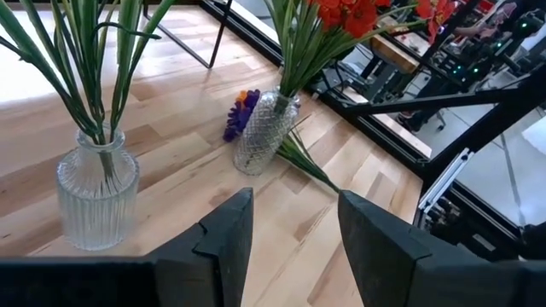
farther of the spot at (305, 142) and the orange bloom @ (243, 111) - the spot at (305, 142)
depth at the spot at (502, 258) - 57.2 cm
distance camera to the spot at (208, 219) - 7.7 cm
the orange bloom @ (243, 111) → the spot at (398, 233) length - 38.0 cm
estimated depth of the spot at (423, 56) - 152.9 cm
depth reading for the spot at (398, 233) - 7.0 cm
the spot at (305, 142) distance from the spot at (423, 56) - 137.5 cm
